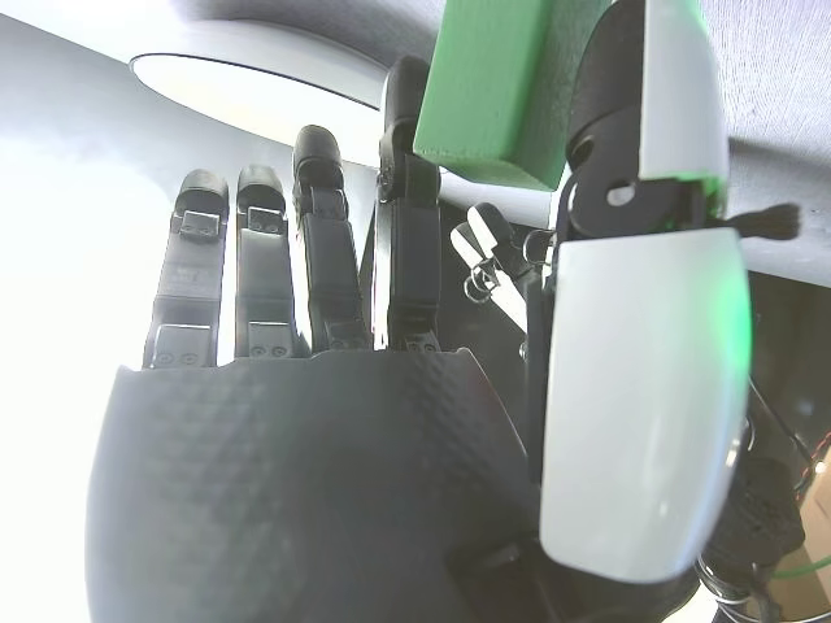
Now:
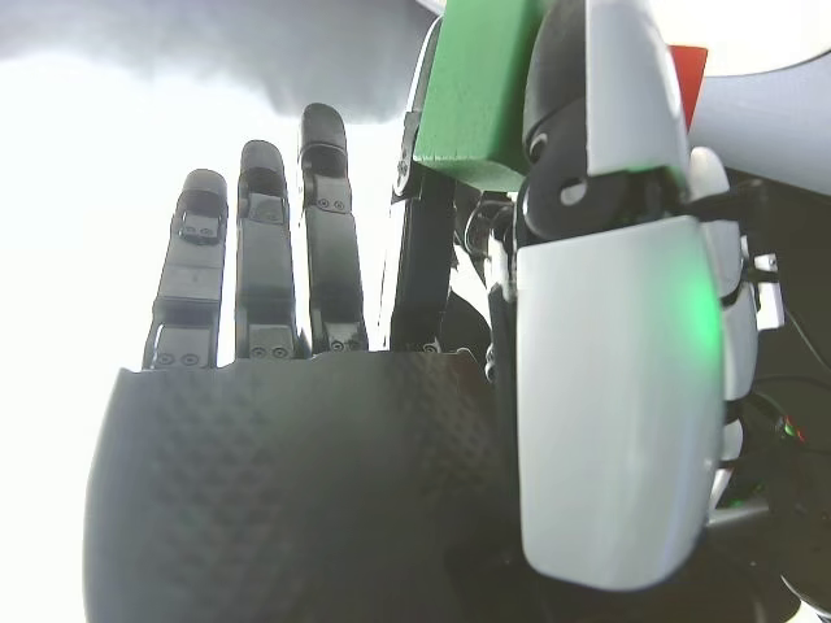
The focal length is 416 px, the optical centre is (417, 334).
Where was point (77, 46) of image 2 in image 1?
[19, 153]
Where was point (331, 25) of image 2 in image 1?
[215, 137]
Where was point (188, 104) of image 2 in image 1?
[104, 192]
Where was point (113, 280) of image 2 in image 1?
[35, 327]
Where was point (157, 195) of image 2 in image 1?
[76, 259]
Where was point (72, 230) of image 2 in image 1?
[3, 286]
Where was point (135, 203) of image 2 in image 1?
[58, 265]
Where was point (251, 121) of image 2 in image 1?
[153, 204]
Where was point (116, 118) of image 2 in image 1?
[46, 203]
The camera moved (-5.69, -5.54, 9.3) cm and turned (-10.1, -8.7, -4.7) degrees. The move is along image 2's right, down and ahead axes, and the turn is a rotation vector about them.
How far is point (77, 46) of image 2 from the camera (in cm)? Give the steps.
Same point in image 1: (19, 153)
Lens distortion: too large to triangulate
Estimated depth ≈ 20.7 cm
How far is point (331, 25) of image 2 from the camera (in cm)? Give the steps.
Same point in image 1: (215, 137)
Lens distortion: too large to triangulate
Estimated depth ≈ 27.1 cm
